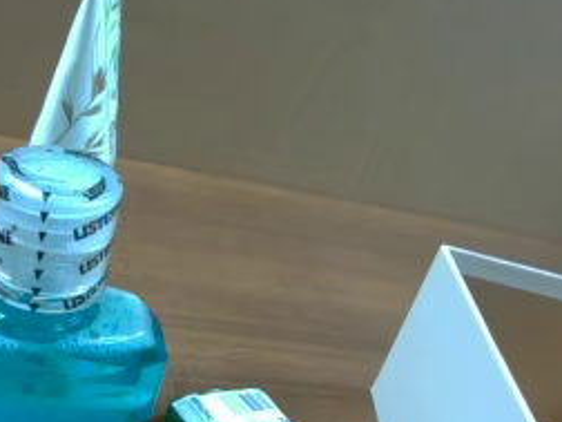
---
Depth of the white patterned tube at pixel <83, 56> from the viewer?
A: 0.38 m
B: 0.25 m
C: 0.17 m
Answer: B
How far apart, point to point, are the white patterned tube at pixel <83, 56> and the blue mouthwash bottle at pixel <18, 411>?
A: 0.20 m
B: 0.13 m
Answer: B
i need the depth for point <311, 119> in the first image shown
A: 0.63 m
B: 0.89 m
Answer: A
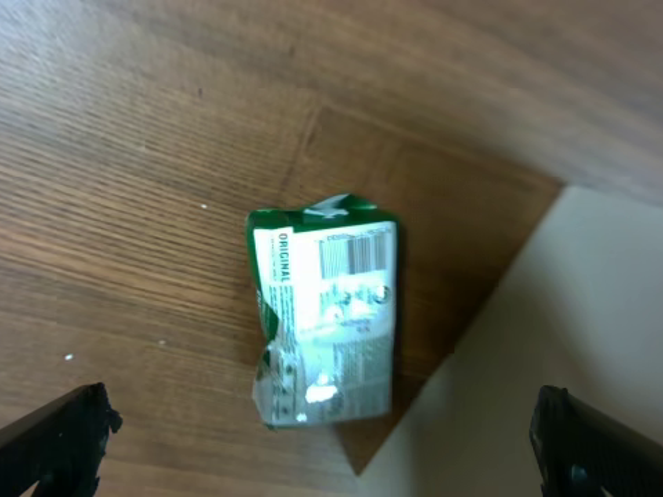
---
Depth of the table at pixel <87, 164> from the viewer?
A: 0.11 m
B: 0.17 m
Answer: B
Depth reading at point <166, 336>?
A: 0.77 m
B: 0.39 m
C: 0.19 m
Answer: C
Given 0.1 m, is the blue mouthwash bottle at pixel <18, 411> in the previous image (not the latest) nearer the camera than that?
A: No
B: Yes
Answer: A
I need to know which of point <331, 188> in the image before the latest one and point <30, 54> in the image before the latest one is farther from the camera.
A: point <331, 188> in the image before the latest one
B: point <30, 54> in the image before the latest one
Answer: A
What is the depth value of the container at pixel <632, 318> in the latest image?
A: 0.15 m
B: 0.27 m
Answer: A
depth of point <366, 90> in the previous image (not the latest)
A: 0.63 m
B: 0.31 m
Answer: A
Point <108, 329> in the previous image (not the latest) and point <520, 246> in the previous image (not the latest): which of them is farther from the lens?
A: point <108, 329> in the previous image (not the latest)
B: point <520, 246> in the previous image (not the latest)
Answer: B
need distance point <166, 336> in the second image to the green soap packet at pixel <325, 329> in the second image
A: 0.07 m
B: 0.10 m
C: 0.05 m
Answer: A
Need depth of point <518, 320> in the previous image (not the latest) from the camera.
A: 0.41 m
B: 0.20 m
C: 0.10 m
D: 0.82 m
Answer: A
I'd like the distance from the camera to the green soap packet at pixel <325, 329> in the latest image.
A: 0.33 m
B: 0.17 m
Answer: B
